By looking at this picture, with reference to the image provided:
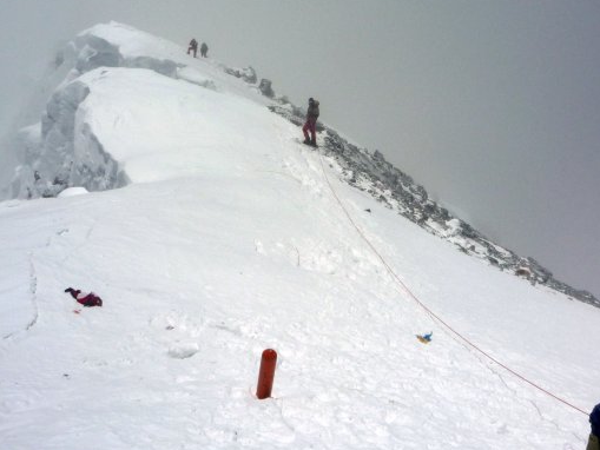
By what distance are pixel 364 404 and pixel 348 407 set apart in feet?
0.89

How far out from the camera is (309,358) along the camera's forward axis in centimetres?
615

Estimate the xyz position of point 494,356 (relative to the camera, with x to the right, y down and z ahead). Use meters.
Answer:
(4.03, 2.72, 7.98)

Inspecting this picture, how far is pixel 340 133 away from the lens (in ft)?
118

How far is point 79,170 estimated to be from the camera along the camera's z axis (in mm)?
16637

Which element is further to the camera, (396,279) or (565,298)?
(565,298)

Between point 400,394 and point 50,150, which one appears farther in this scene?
point 50,150

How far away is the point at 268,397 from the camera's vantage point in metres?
4.90

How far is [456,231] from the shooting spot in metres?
25.4

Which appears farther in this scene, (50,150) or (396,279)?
(50,150)

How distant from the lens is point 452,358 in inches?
290

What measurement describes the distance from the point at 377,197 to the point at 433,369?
14217mm

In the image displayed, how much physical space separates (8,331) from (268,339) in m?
3.21

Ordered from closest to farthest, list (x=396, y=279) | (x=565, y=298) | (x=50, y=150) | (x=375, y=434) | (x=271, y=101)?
(x=375, y=434) → (x=396, y=279) → (x=565, y=298) → (x=50, y=150) → (x=271, y=101)

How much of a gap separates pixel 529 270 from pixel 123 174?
80.1 ft

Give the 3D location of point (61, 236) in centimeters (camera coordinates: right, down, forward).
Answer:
(-430, 21, 803)

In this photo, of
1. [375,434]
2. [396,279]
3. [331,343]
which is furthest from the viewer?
[396,279]

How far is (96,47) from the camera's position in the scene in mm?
35173

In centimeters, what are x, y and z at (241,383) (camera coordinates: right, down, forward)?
(-70, 194, 508)

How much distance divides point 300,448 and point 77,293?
13.2 ft

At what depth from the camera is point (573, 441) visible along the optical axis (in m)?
5.26

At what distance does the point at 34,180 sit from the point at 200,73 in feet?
39.7

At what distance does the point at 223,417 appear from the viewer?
14.4 feet
